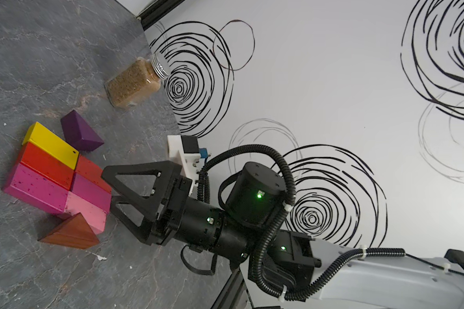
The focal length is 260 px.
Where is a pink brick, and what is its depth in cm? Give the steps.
Position in the image: (27, 185)
Edges: (31, 204), (44, 177)
Apparent span = √((44 − 31)² + (204 − 177)²) = 30 px
True span ≈ 3.1 cm
Distance = focal length × true span ÷ apparent span = 260 × 3.1 ÷ 30 = 26.9 cm
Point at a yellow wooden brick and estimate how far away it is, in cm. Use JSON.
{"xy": [40, 135], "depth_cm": 31.0}
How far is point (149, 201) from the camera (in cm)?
28.5
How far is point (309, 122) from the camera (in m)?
0.668
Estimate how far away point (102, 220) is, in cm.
35.1
